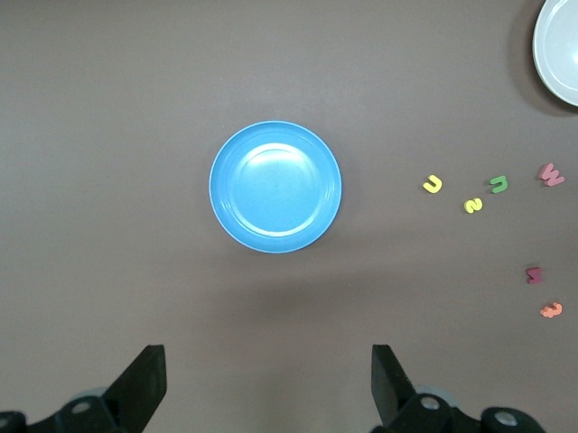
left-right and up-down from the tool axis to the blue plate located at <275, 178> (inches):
0.6 to the left / 3.7 up
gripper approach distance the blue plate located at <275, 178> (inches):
15.0
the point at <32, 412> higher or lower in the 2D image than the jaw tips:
lower
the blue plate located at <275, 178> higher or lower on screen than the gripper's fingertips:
higher
